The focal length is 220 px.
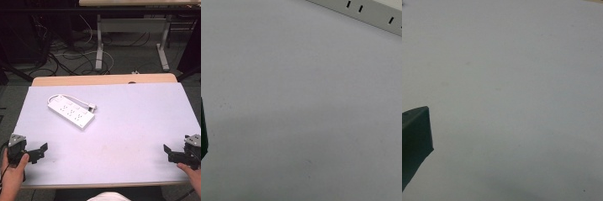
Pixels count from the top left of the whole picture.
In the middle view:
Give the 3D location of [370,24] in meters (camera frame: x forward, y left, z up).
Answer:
(0.224, -0.069, 0.076)

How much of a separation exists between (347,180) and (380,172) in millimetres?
23

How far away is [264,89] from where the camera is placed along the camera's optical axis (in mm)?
159

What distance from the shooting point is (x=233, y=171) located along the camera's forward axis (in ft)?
0.409

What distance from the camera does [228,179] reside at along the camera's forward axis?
122 mm

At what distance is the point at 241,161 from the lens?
0.421 ft

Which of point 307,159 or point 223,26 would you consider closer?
point 307,159

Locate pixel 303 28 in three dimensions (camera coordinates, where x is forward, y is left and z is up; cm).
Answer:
(20.5, -0.2, 6.6)

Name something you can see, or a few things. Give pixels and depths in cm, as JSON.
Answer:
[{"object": "power strip", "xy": [369, 3], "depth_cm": 21.1}]

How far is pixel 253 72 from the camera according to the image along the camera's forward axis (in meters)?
0.166

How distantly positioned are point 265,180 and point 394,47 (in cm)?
16.6

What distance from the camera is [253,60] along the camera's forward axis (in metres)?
0.173

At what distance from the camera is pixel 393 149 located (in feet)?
0.490

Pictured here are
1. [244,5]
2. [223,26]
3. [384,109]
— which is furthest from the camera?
[244,5]

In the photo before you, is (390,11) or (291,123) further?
(390,11)

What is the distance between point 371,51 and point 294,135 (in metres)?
0.111

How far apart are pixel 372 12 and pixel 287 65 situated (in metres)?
0.105

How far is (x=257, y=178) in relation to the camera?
4.91 inches
